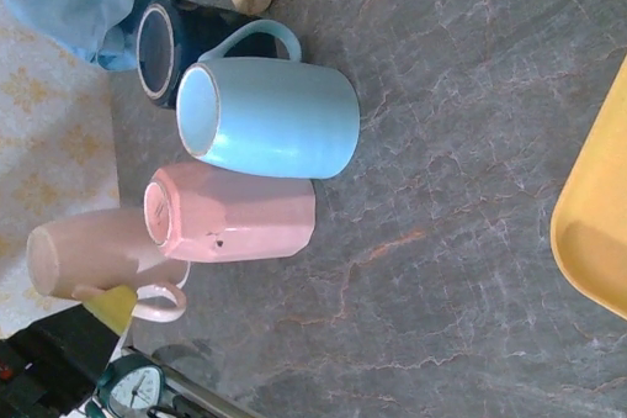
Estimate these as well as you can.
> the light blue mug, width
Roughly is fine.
Around 119 millimeters
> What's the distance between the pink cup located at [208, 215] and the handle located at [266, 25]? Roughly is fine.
Around 146 millimeters
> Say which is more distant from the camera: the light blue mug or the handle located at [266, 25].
The handle
